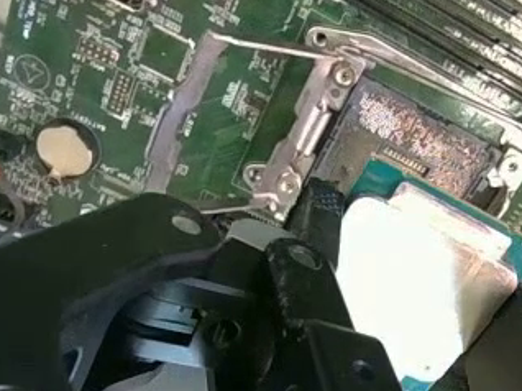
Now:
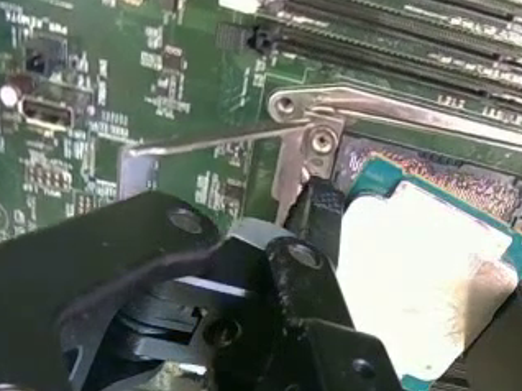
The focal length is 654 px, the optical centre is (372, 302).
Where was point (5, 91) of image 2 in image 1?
out of view
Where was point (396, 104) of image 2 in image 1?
[409, 60]
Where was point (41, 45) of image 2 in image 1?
out of view
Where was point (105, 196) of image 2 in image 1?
[145, 80]
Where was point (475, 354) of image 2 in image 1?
on the gripper
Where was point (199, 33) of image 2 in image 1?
out of view
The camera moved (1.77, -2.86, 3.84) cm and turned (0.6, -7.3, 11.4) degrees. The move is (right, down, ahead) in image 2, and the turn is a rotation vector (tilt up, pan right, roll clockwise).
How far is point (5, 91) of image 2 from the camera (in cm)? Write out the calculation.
Same point in image 1: out of view, so can't triangulate
Estimated depth ≈ 17.2 cm
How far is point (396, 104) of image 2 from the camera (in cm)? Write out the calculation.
Same point in image 1: (409, 60)
Lens distortion: small
Without the rotation = (409, 60) rotated by (-0.6, 7.3, -11.4) degrees = (444, 54)
Shift in y = 54 - 104 = -50 px
Pixels from centre = 54 - 302 = -248 px
Depth = (focal length · move down - pixels from centre · move ahead) / shift = (654 · (-2.86) - (-248) · 3.84) / (-50) = (-1870.44 - (-952.32)) / (-50) = -918.12 / (-50) = 18.4 cm
